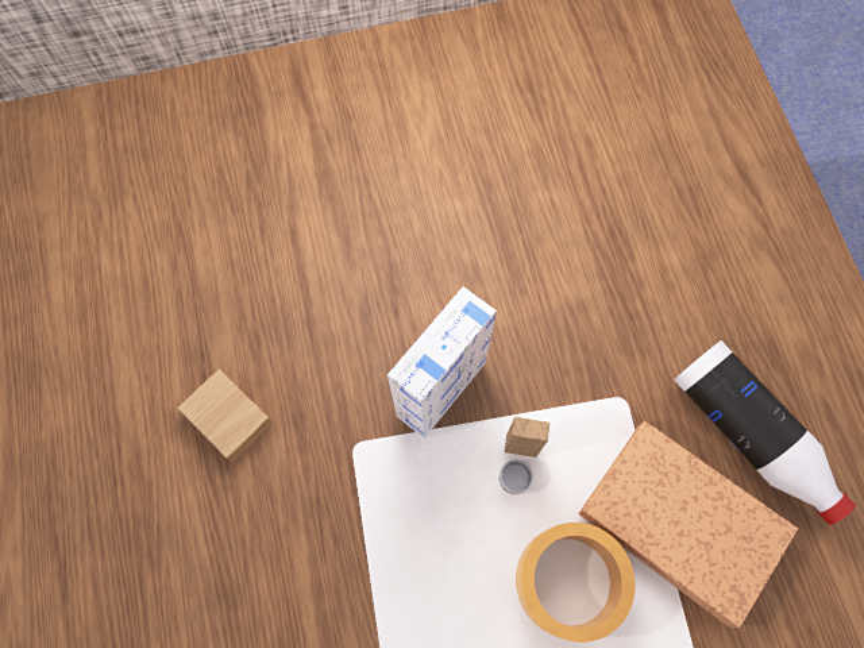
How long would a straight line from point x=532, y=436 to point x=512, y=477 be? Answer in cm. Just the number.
9
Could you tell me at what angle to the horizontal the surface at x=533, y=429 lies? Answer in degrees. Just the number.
0
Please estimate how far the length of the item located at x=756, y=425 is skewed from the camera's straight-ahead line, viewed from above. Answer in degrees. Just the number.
37
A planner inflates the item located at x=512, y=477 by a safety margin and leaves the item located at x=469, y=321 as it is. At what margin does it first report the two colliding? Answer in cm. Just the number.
8
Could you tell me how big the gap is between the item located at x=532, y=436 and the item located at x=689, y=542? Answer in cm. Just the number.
6
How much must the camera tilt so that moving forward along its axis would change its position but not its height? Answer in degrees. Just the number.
71
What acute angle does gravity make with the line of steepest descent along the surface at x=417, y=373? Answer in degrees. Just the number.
90
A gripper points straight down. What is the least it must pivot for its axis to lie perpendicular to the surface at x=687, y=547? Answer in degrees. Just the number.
0
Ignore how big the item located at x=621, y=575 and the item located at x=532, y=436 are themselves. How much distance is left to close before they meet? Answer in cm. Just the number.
7
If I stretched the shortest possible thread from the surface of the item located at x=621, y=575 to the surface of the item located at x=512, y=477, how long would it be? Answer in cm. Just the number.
4
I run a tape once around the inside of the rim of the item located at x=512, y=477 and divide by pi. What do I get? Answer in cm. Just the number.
3
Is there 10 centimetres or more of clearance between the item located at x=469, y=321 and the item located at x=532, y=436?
No.
